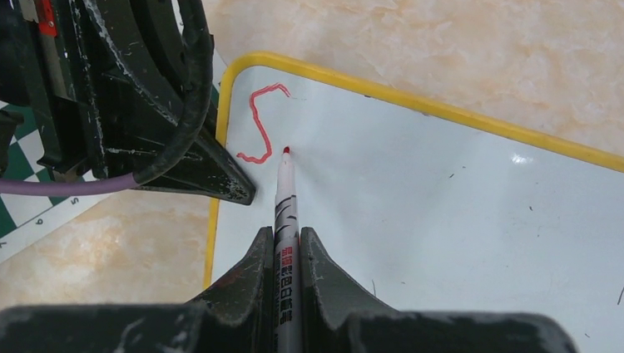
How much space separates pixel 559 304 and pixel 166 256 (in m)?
0.298

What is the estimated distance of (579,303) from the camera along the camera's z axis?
0.720 feet

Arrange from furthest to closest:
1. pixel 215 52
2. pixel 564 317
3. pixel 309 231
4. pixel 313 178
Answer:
1. pixel 215 52
2. pixel 564 317
3. pixel 313 178
4. pixel 309 231

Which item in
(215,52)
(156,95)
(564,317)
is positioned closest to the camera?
(156,95)

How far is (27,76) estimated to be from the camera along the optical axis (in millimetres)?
151

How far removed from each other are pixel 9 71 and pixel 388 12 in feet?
1.044

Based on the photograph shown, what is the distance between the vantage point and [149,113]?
0.175m

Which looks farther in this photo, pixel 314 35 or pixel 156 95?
pixel 314 35

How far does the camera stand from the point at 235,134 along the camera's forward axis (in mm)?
188

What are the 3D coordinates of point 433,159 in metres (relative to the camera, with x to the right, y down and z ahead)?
(0.060, -0.009, 0.180)

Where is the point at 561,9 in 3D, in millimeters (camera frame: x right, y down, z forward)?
(253, -170, 374)

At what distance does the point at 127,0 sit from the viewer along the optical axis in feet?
0.500

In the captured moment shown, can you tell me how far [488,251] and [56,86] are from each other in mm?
236

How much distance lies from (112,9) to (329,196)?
0.135 meters

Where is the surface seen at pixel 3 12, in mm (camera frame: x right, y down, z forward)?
(-141, -75, 160)

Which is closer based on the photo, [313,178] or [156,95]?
[156,95]

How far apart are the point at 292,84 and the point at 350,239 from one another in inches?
4.01

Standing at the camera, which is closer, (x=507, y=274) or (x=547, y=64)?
(x=507, y=274)

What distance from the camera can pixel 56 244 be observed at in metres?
0.313

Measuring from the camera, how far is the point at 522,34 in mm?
367

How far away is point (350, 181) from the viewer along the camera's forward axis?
0.642 feet

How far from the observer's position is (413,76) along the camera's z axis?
0.354 m

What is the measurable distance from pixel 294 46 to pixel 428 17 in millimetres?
137
